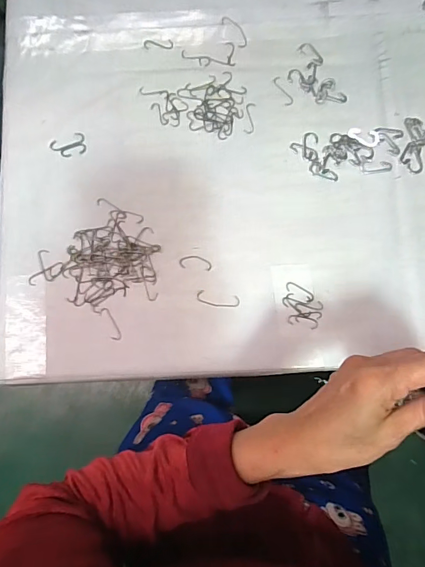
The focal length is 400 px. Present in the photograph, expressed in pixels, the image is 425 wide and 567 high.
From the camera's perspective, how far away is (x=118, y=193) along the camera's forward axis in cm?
49.6

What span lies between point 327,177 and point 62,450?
115.1 cm

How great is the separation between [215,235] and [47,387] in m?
0.963

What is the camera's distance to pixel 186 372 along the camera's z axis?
0.454 meters

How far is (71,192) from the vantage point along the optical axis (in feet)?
1.630

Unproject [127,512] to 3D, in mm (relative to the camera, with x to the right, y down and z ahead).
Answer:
(-64, 173, 293)

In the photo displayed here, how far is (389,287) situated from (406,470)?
100.6cm

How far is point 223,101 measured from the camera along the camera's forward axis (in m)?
0.513

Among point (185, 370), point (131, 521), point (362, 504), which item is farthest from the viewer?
point (362, 504)

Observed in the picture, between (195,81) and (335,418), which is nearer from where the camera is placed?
(335,418)

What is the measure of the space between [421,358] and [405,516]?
122.2cm

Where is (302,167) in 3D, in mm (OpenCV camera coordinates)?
(110, -140, 490)

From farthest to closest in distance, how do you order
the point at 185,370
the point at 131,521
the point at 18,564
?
the point at 185,370 > the point at 131,521 > the point at 18,564

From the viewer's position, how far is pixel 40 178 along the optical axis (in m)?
0.501

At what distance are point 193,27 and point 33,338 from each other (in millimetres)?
444

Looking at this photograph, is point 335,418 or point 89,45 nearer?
point 335,418

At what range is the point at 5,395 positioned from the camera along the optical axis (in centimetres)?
123.2

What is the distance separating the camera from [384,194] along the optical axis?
0.478 m

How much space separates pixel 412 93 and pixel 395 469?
1.116 meters

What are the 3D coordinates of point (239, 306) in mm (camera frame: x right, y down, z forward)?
(31, 28, 461)

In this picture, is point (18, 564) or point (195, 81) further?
point (195, 81)

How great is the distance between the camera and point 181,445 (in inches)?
12.32

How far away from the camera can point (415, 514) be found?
1.163 meters
